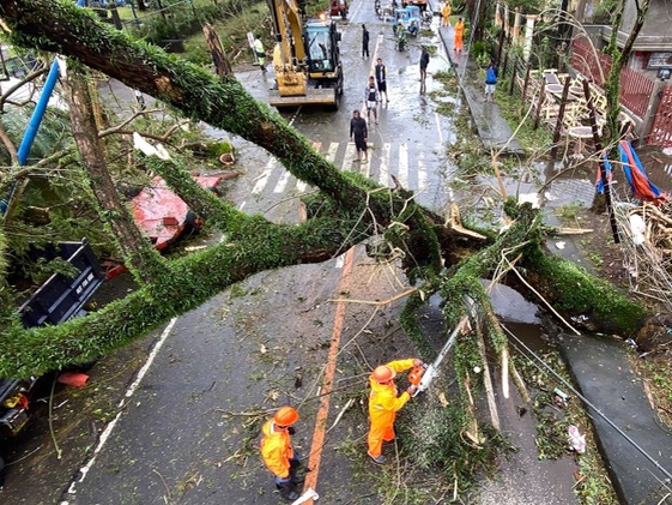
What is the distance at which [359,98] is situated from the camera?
15804 mm

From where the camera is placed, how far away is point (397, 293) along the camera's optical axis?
290 inches

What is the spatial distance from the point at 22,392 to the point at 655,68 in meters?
19.5

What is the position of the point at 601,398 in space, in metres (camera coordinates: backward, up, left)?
(-5.32, -1.70, -3.10)

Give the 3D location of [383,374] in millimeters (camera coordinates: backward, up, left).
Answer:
(-4339, -1178, -458)

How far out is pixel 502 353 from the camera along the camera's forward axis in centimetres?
397

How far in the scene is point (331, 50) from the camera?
14.4 m

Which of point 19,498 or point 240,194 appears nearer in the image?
point 19,498

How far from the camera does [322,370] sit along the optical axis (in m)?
5.93

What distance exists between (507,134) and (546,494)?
968 centimetres

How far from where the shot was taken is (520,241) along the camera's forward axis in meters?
5.68

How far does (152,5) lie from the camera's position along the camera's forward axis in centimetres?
2561

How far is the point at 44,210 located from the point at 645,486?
27.7ft

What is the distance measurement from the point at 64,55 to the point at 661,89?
11142mm

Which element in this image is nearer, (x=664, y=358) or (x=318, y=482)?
(x=318, y=482)

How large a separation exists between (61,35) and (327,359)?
15.2 feet

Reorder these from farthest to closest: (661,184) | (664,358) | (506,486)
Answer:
(661,184) > (664,358) > (506,486)

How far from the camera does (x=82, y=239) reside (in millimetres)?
6808

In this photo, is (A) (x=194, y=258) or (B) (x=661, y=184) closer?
(A) (x=194, y=258)

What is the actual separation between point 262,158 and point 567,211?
745 centimetres

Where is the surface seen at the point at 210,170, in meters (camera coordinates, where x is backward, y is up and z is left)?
(-11.45, 2.10, 3.24)

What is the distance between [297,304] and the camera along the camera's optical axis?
7.20 meters

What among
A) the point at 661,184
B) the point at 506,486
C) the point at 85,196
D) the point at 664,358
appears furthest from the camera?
the point at 661,184
